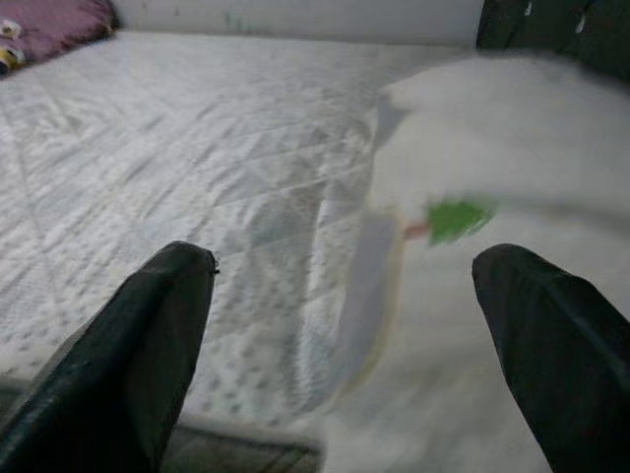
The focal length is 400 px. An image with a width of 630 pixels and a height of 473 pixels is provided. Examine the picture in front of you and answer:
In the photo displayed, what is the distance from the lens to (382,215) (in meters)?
0.323

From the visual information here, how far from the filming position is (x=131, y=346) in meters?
0.060

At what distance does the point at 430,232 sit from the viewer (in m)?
0.269

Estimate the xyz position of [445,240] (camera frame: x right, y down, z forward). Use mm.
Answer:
(85, 4, 259)

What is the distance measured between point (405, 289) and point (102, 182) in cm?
50.6

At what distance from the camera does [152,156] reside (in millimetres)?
651

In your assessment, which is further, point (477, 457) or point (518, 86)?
point (518, 86)

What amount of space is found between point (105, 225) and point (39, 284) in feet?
0.354

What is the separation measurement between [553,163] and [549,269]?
0.812 feet

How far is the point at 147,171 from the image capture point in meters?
0.608

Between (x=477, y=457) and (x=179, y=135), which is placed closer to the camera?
(x=477, y=457)

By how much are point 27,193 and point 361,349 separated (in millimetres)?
547

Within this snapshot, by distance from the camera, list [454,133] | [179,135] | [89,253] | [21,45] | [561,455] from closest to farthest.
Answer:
[561,455]
[454,133]
[89,253]
[179,135]
[21,45]

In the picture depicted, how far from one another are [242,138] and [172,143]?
120 mm

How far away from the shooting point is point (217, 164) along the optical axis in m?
0.628

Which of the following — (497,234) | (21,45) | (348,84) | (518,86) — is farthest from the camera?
(21,45)

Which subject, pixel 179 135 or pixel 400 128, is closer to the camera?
pixel 400 128

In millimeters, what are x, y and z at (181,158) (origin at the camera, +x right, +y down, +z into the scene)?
(-216, -123, 645)

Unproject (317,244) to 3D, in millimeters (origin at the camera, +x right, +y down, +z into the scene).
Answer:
(3, 13, 477)

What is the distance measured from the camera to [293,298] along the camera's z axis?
40.7 cm

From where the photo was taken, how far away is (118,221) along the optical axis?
1.650 ft

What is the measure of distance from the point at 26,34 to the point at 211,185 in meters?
1.158

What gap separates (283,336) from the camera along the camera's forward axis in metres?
0.368
